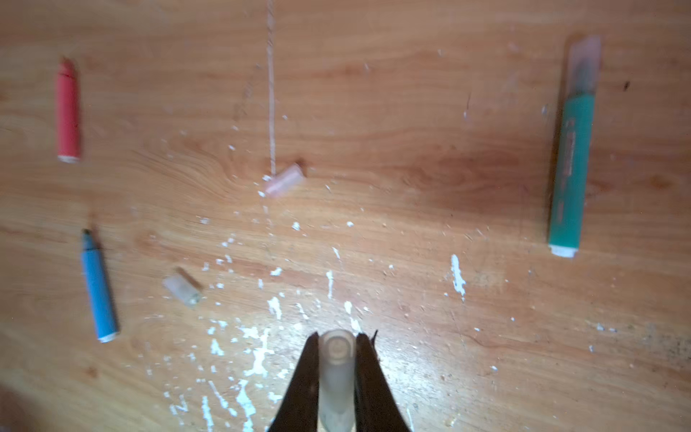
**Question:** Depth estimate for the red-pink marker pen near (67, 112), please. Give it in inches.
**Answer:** 11.6 inches

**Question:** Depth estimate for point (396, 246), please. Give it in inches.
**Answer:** 7.8 inches

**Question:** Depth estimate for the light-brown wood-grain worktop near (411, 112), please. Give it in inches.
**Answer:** 7.8 inches

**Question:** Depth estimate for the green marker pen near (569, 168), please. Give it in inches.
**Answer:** 6.3 inches

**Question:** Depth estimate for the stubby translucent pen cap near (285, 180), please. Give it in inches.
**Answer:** 8.5 inches

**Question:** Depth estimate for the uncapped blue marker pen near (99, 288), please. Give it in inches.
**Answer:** 10.8 inches

